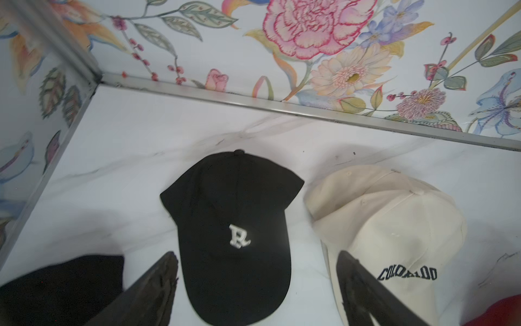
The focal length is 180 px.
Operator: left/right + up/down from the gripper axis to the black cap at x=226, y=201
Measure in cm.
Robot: 4.1 left / 6.6 down
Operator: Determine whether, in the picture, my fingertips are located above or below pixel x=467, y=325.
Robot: above
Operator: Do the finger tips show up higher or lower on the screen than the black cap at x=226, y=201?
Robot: lower
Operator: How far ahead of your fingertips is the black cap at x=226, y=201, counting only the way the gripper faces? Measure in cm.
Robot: 12.7
